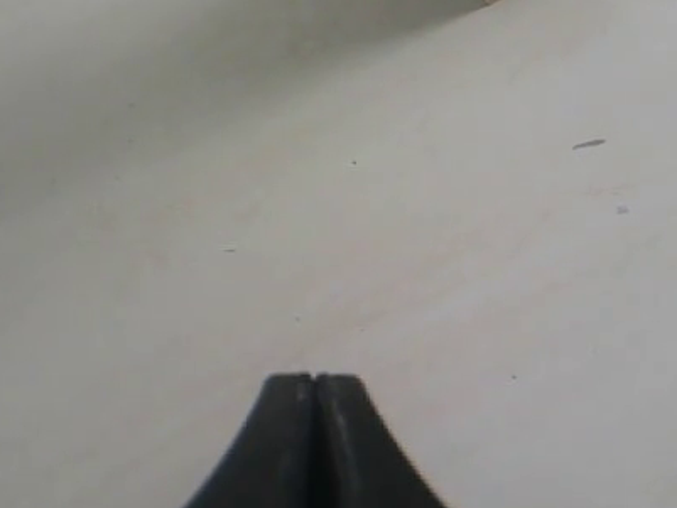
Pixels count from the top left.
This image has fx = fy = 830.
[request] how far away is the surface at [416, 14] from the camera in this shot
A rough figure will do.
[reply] about 38 cm
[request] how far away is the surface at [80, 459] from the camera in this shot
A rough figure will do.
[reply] about 34 cm
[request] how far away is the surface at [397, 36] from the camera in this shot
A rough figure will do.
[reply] about 38 cm
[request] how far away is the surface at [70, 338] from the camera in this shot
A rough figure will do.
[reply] about 35 cm
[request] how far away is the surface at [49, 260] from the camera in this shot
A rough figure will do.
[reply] about 36 cm
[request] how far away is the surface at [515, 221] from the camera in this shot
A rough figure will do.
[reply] about 36 cm
